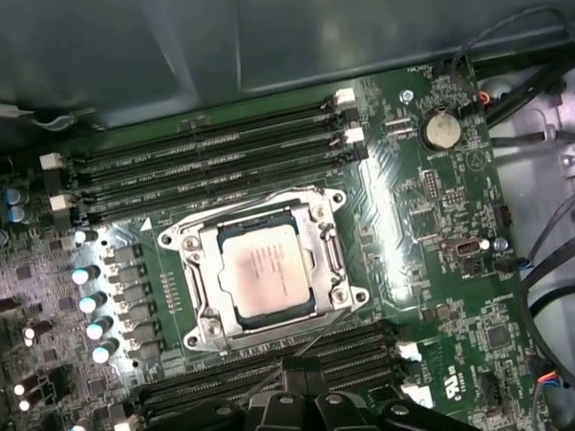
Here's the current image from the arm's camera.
Operator: For the point at (564, 412) and the point at (46, 132), how much farther from the camera is the first? A rough figure will do.
Robot: 5 cm.
Operator: What depth does the camera see the point at (25, 5) at? A rough figure will do.
Robot: 10 cm.
Operator: the point at (326, 54) vs the point at (542, 366), which is further away
Robot: The point at (542, 366).
Operator: Depth to the point at (159, 149), please. A rough figure will do.
Robot: 20 cm.
Operator: How far are the point at (25, 5) and the point at (160, 335) from each other? A rough figure will do.
Robot: 16 cm.
